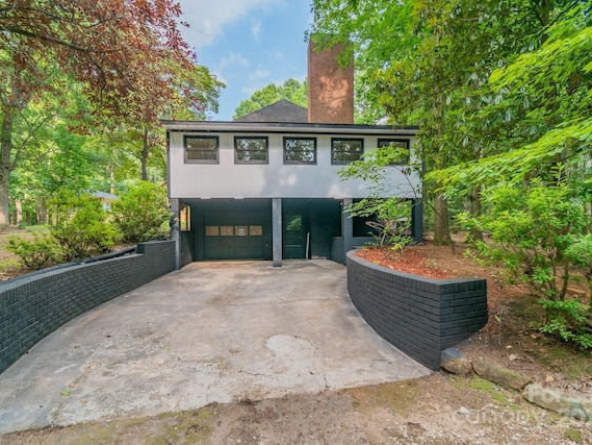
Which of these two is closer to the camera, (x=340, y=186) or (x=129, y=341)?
(x=129, y=341)

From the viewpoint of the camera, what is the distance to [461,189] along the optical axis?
4116 millimetres

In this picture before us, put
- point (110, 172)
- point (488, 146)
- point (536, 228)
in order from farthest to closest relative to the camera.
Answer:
point (110, 172) → point (488, 146) → point (536, 228)

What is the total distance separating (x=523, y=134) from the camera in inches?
156

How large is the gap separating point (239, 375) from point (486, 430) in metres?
2.29

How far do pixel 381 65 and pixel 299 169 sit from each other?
19.0 ft

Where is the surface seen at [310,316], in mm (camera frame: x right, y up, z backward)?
(266, -1653, -4764)

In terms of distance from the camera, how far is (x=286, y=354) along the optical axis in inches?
135

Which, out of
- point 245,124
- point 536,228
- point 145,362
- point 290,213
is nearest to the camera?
point 536,228

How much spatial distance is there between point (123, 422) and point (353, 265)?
13.8ft

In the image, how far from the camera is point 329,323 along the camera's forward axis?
4431 millimetres

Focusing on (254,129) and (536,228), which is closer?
(536,228)

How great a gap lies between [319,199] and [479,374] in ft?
27.9

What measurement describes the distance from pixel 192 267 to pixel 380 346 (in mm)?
8398

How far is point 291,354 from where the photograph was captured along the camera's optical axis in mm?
3420

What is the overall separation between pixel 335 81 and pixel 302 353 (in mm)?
12014

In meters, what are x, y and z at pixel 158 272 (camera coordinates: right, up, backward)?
(-4.08, -1.49, -8.18)

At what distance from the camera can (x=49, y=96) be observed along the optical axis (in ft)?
18.6

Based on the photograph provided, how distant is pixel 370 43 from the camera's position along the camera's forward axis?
34.1 feet

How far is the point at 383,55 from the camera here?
9864 millimetres

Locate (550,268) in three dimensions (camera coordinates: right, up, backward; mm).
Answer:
(2619, -471, -2704)

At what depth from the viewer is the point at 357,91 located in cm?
1729
